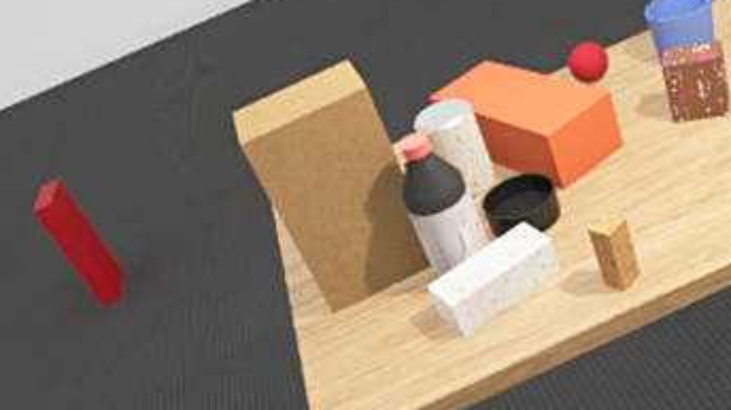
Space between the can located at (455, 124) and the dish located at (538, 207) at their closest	4.8 cm
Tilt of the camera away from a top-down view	61 degrees
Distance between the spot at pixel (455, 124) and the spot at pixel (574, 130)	14.2 cm
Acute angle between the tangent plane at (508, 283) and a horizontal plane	89 degrees
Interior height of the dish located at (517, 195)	2.5 cm
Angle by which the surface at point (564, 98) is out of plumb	90 degrees
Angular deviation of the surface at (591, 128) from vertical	0 degrees
